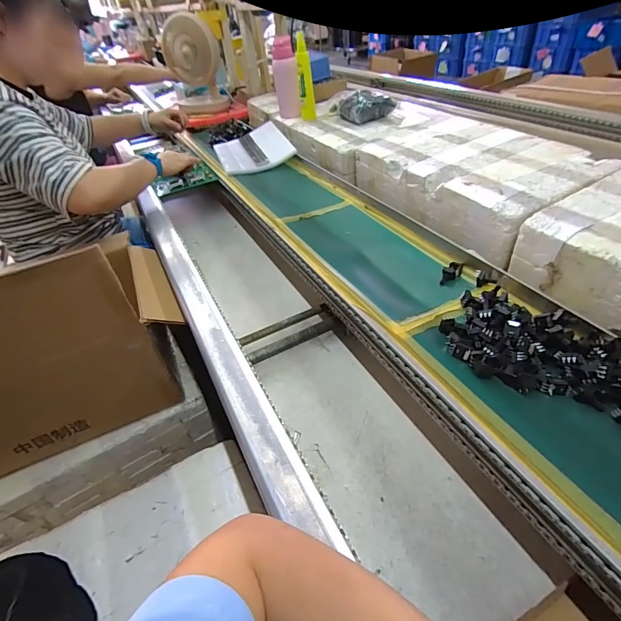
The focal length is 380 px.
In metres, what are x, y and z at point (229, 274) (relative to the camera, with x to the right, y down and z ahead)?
(-0.187, -0.082, 0.866)

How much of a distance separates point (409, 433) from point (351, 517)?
13.5 cm

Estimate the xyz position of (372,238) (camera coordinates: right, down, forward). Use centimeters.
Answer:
(11.8, -13.7, 71.2)

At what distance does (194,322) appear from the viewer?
561 mm

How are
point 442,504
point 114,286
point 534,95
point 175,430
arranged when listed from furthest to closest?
point 534,95, point 175,430, point 114,286, point 442,504

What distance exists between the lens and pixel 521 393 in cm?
41.6

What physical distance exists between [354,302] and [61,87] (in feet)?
5.88

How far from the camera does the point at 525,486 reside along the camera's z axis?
0.35m

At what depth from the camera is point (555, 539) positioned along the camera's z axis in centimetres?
33.9

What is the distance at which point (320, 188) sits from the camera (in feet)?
3.06

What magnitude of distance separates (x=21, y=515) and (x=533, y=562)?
0.80 m

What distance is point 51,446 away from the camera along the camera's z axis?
66.3 cm

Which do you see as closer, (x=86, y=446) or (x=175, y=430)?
(x=86, y=446)

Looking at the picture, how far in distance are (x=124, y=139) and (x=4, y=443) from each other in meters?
1.24

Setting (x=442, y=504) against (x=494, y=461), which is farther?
(x=442, y=504)

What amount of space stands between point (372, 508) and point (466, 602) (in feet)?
0.40

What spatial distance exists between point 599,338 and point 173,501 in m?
0.64

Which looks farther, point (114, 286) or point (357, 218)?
point (357, 218)

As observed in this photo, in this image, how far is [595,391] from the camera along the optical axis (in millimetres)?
393

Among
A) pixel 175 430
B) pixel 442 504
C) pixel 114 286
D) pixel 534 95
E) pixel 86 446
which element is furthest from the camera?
pixel 534 95

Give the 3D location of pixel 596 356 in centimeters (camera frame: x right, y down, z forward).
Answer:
(32.4, 5.2, 42.4)

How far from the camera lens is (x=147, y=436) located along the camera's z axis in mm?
730

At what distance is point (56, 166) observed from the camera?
76.7 cm
